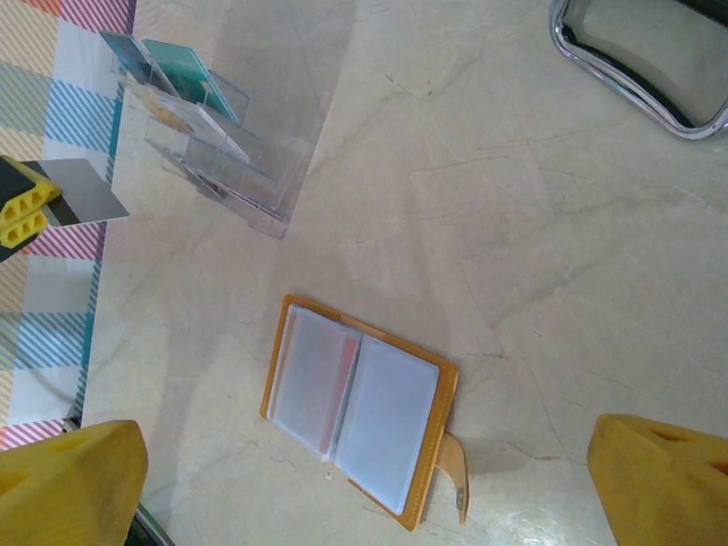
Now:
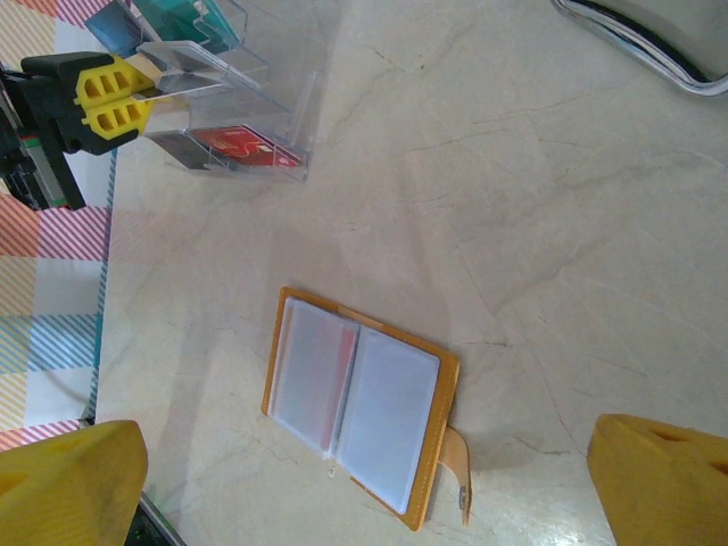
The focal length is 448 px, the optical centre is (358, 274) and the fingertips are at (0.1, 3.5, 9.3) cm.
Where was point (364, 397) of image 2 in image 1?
[365, 403]
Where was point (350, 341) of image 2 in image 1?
[353, 349]
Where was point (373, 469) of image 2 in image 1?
[372, 471]
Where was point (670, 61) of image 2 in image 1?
[659, 106]
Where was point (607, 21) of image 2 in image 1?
[603, 64]
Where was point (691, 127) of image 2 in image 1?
[676, 166]
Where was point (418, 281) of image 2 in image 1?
[420, 294]
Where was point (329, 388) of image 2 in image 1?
[329, 393]
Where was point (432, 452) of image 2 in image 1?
[430, 456]
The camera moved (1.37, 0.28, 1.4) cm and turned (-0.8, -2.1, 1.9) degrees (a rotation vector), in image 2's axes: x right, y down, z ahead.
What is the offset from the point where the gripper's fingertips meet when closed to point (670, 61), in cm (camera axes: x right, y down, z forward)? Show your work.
In image 1: (659, 106)
Lens distortion: small
Corrected for the turn = (659, 106) rotated by (0.8, 2.1, -1.9) degrees = (679, 84)
Disparity in y = 84 - 61 = 23 px
Pixels from centre = 84 - 274 = -190 px
Depth = (focal length × move down - pixels from centre × move ahead) / disparity = (448 × 0.28 - (-190) × 1.4) / 23 = (125.44 - (-266)) / 23 = 391.44 / 23 = 17.0 cm
Right of the camera ≈ 12.0 cm
Down from the camera ≈ -8.2 cm
Offset = (right, down, depth) - fingertips = (12.0, -8.2, 17.0) - (0.1, 3.5, 9.3) = (11.9, -11.7, 7.7) cm
If I closed now, would that point be between the fingertips? no
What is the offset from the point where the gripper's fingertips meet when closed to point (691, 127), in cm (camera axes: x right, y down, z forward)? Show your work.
In image 1: (676, 166)
Lens distortion: small
Corrected for the turn = (676, 166) rotated by (0.8, 2.1, -1.9) degrees = (699, 145)
Disparity in y = 145 - 127 = 18 px
Pixels from centre = 145 - 274 = -129 px
Depth = (focal length × move down - pixels from centre × move ahead) / disparity = (448 × 0.28 - (-129) × 1.4) / 18 = (125.44 - (-180.6)) / 18 = 306.04 / 18 = 17.0 cm
Right of the camera ≈ 12.8 cm
Down from the camera ≈ -5.6 cm
Offset = (right, down, depth) - fingertips = (12.8, -5.6, 17.0) - (0.1, 3.5, 9.3) = (12.7, -9.1, 7.7) cm
If I closed now, would that point be between the fingertips? no
